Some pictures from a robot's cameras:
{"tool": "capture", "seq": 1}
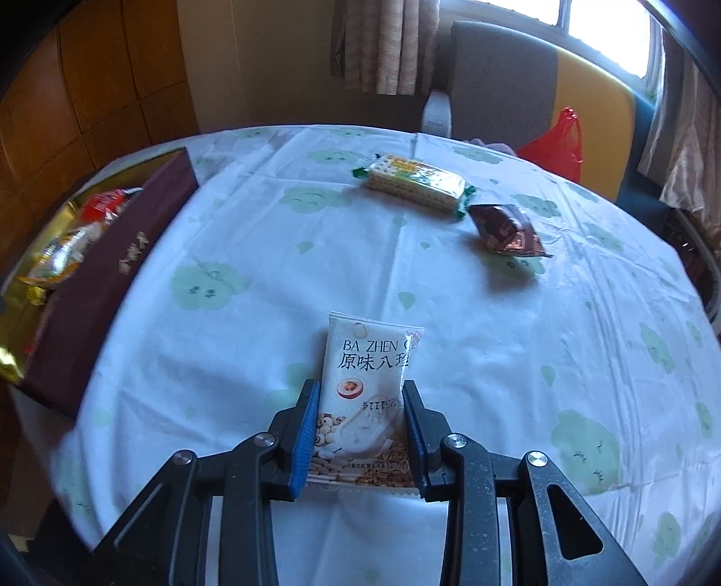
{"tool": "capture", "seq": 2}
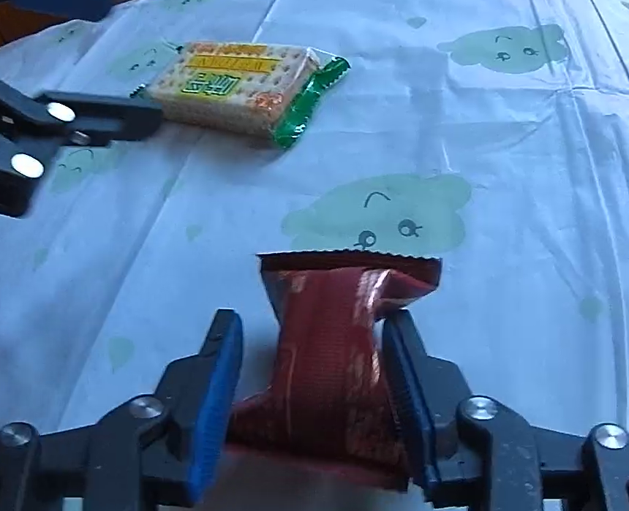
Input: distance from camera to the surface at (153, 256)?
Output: 17.5 cm or so.
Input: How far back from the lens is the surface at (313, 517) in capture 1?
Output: Close to 9.6 cm.
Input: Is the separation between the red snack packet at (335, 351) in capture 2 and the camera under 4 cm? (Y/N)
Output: N
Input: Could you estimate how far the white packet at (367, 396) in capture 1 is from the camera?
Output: Maybe 11.2 cm.
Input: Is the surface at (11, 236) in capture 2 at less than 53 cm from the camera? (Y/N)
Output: Y
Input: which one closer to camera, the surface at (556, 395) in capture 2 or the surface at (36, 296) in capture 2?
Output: The closer one is the surface at (556, 395) in capture 2.
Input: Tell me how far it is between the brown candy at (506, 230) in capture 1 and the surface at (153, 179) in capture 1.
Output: It comes to 29.6 cm.
